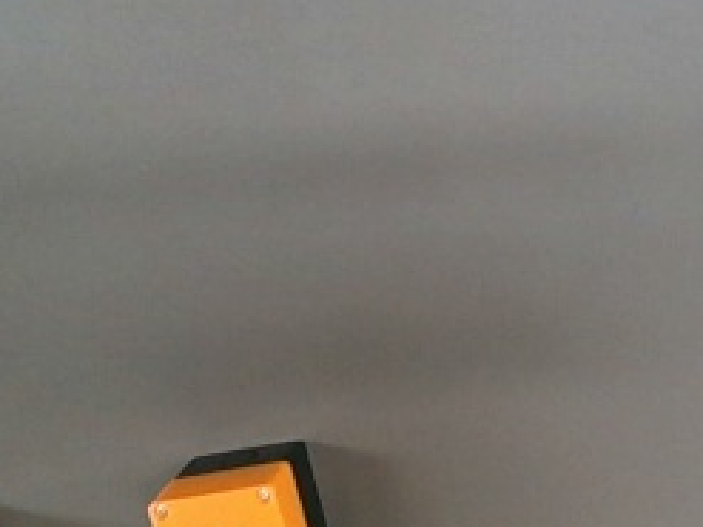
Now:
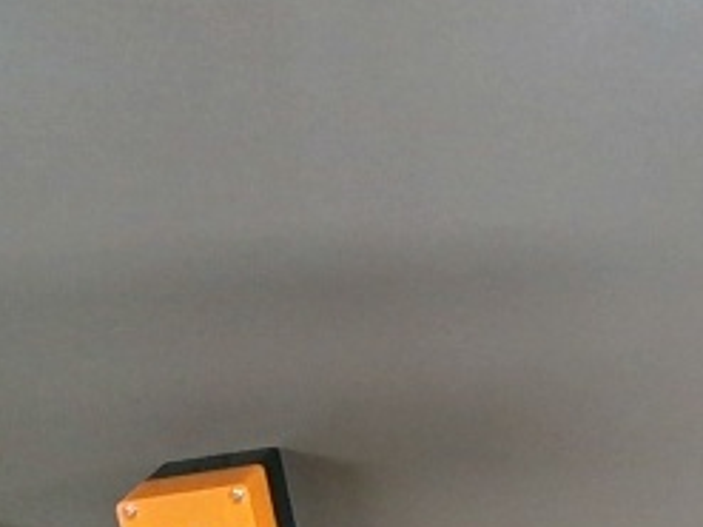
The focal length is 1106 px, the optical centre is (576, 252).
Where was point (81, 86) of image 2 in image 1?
[92, 88]
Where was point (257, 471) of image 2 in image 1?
[284, 469]
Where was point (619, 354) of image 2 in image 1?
[640, 343]
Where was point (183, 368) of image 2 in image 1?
[208, 365]
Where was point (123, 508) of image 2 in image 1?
[155, 508]
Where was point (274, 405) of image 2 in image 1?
[299, 399]
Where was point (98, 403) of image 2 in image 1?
[127, 399]
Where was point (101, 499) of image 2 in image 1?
[136, 493]
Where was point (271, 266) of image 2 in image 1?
[290, 263]
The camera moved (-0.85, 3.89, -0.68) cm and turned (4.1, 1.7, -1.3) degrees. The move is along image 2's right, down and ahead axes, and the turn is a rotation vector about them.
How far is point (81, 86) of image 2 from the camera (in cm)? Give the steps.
In image 1: (92, 88)
Lens distortion: small
Corrected for the turn = (92, 88) rotated by (-4.1, -1.7, 1.3) degrees = (60, 155)
Parallax in y = 155 - 86 = 69 px
Pixels from centre = 155 - 252 = -97 px
Depth = (focal length · move down - pixels from centre · move ahead) / parallax = (1106 · 3.89 - (-97) · (-0.68)) / 69 = (4302.34 - 65.96) / 69 = 4236.38 / 69 = 61.4 cm
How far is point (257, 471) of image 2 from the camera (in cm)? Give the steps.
In image 1: (284, 469)
Lens distortion: small
Corrected for the turn = (284, 469) rotated by (-4.1, -1.7, 1.3) degrees = (237, 547)
Parallax in y = 547 - 471 = 76 px
Pixels from centre = 547 - 252 = 295 px
Depth = (focal length · move down - pixels from centre · move ahead) / parallax = (1106 · 3.89 - 295 · (-0.68)) / 76 = (4302.34 - (-200.6)) / 76 = 4502.94 / 76 = 59.2 cm
